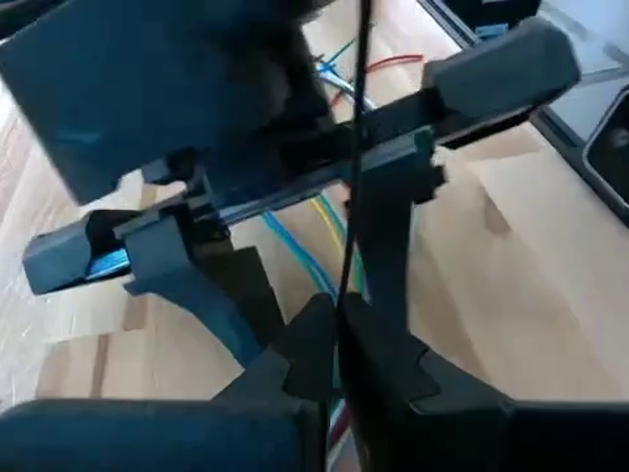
How much more distant than the spot at pixel (231,109) is the spot at pixel (21,374)?
Answer: 7.9 centimeters
what is distance between the spot at pixel (28,62) and the spot at pixel (50,249)
Answer: 8.5 centimeters
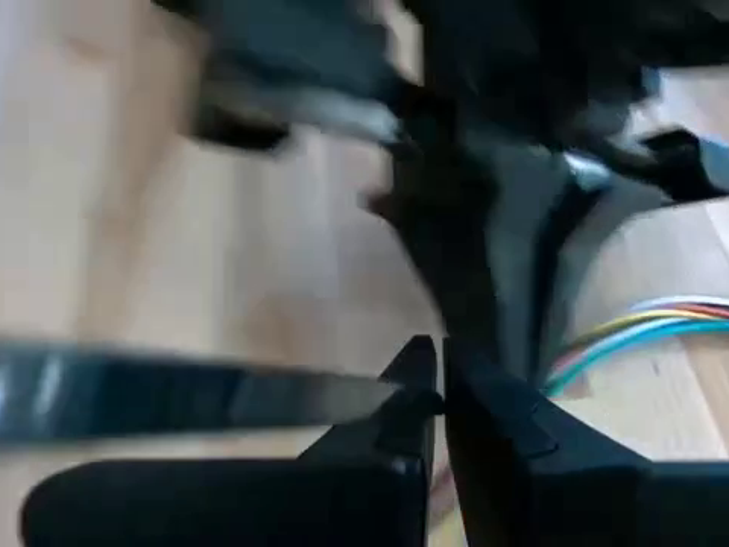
How much more distant than the spot at pixel (535,277) is the spot at pixel (699,373)?
Answer: 4.3 centimeters
what is distance between the spot at pixel (535,277) and the spot at pixel (699,373)
Answer: 9.7 centimeters
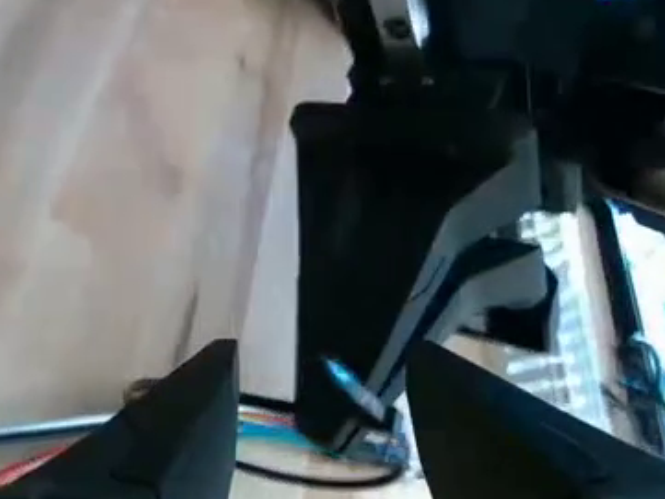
How much more distant than the spot at pixel (229,367) is the spot at pixel (133,336)?
Answer: 10.5 centimeters
what is distance between the spot at pixel (229,367) and the spot at pixel (330,2)
Answer: 34.6 centimeters
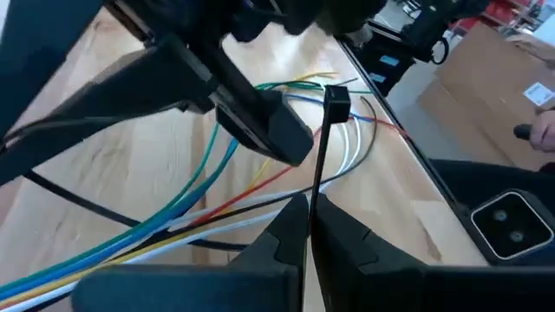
what is distance between the spot at pixel (63,169) and the spot at pixel (81,171)
Answer: 0.8 centimeters
